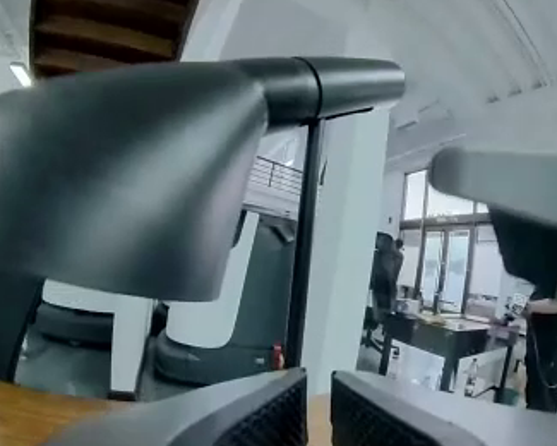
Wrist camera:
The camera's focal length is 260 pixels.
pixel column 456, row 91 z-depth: 1.85 m
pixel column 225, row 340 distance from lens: 1.31 m
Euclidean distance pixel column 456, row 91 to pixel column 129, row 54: 2.71 m
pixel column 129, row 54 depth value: 1.75 m
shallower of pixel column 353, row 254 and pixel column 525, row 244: pixel column 525, row 244
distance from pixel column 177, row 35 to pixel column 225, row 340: 2.12 m
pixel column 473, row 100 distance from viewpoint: 1.91 m
